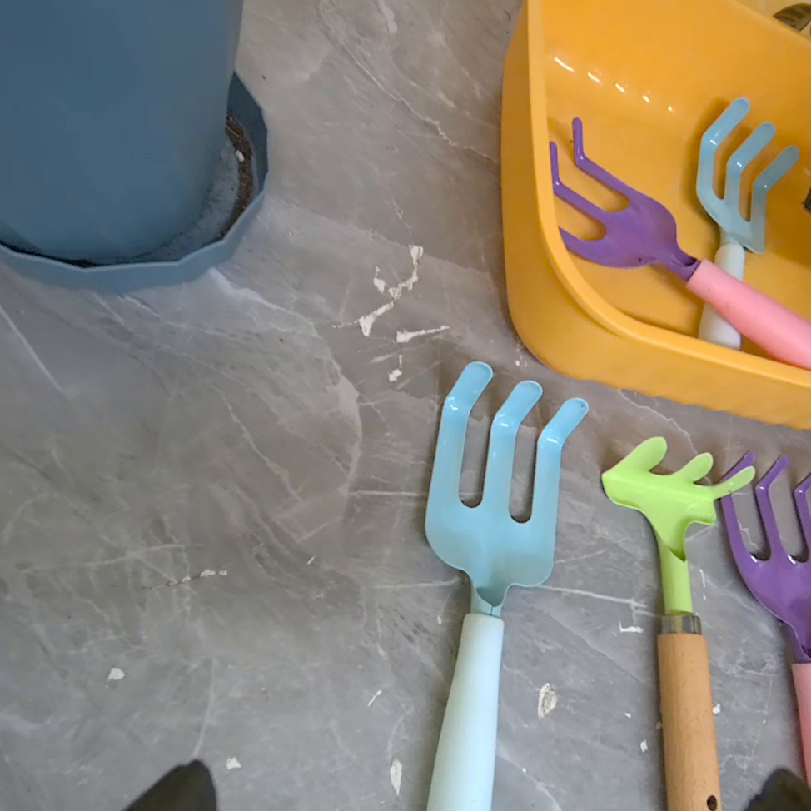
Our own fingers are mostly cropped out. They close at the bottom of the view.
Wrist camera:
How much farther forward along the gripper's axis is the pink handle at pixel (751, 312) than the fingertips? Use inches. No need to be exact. 10 inches
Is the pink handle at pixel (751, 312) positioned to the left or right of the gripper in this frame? right
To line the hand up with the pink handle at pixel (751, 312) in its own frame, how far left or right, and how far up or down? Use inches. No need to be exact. right: 6 inches, up: 1 inch
